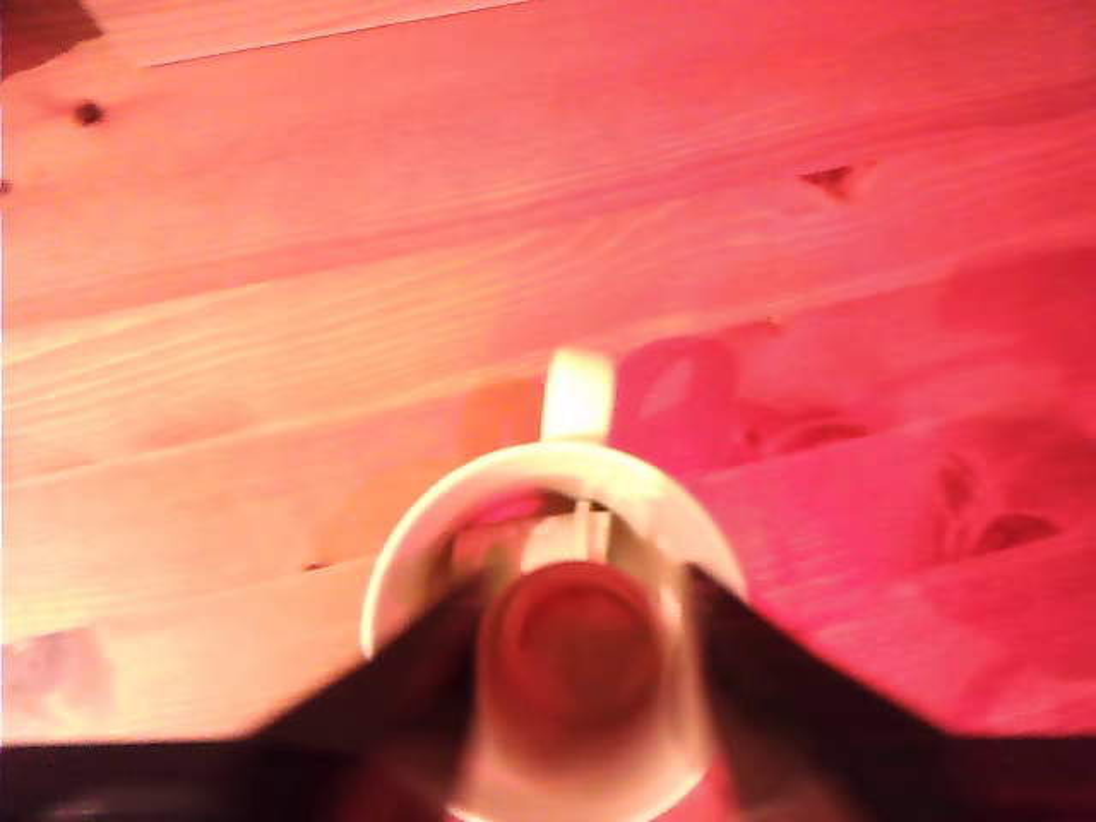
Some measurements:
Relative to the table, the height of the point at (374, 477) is 0 cm.
